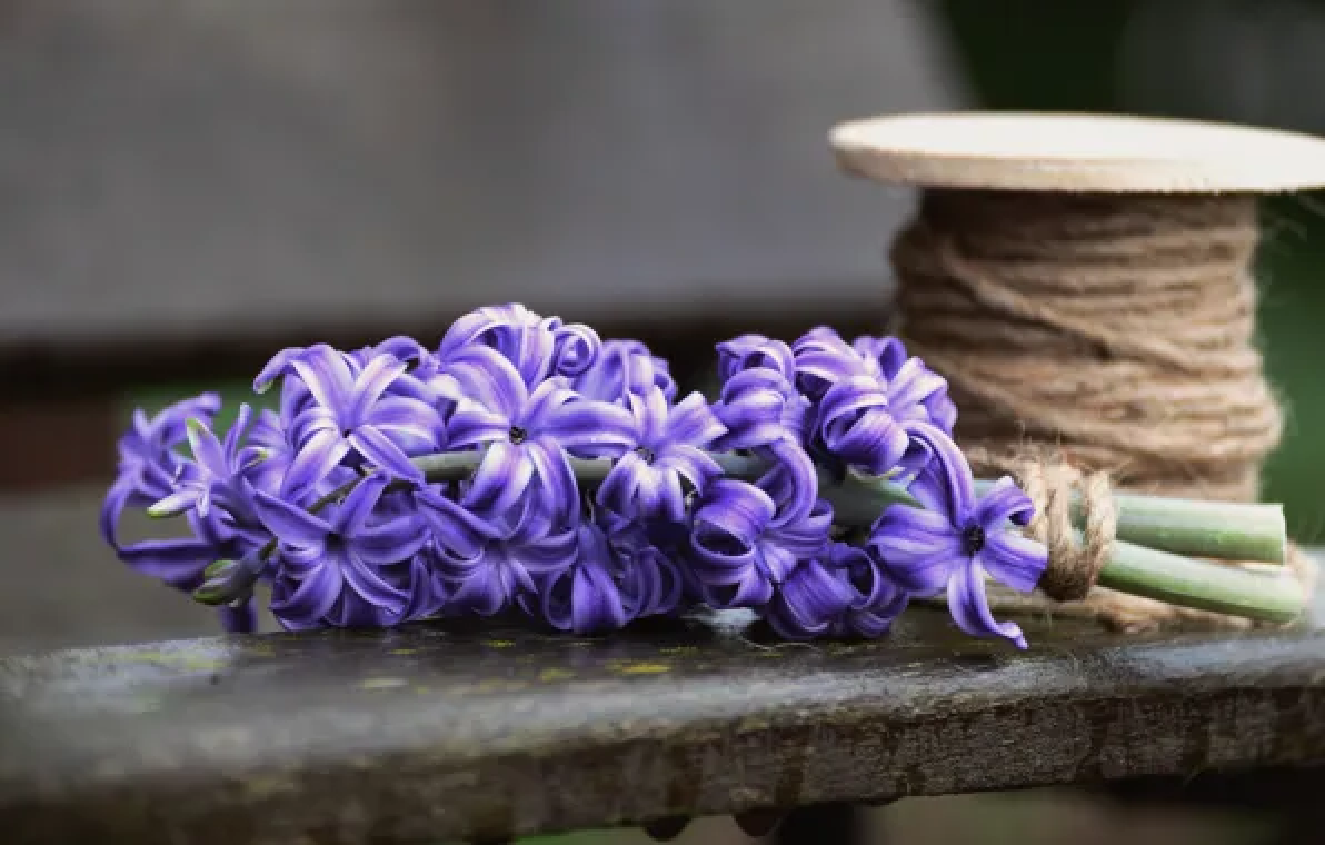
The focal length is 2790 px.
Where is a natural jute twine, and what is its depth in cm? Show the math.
Location: (1097, 359)
Edge pixels: (994, 194), (1243, 621)
Size in pixels = √((1243 - 994)² + (621 - 194)²) = 494 px
Real size ≈ 9.4 cm
Depth = focal length · real size / size in pixels = 2790 · 9.4 / 494 = 53.1 cm
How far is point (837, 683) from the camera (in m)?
0.452
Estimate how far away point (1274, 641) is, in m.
0.496
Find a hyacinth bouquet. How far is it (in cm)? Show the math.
Location: (625, 492)
Edge pixels: (118, 474), (1274, 528)
Size in pixels = √((1274 - 118)² + (528 - 474)²) = 1157 px
Real size ≈ 19.0 cm
Depth = focal length · real size / size in pixels = 2790 · 19.0 / 1157 = 45.8 cm
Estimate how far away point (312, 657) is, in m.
0.450
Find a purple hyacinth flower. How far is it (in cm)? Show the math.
Location: (959, 539)
Edge pixels: (910, 428), (1021, 648)
Size in pixels = √((1021 - 910)² + (648 - 428)²) = 246 px
Real size ≈ 4.0 cm
Depth = focal length · real size / size in pixels = 2790 · 4.0 / 246 = 45.4 cm
